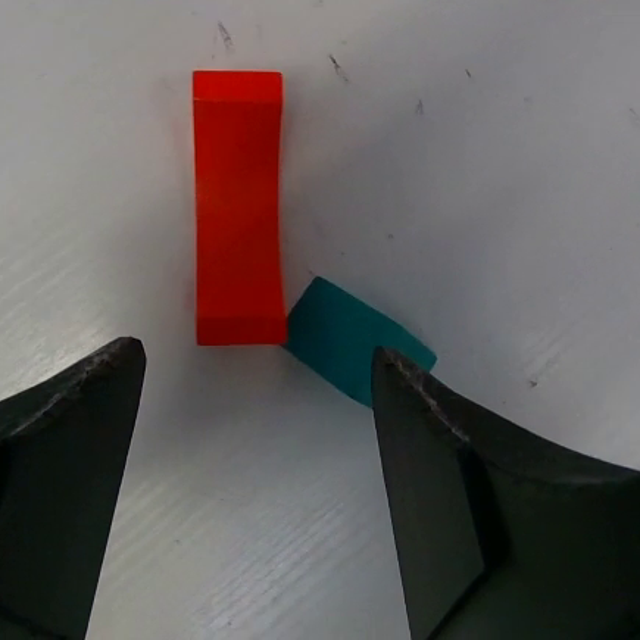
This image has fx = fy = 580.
1. What width must the gripper clear to close on the red block seen at [239, 103]?
A gripper closing on the red block seen at [239, 103] needs an opening of about 2.4 cm.
2. The red block seen at [239, 103] is how far from the camera?
Along the camera's viewing axis, the red block seen at [239, 103] is 16.3 cm out.
3. Estimate the actual length of the red block seen at [239, 103].
Measured end to end, the red block seen at [239, 103] is approximately 7.8 cm.
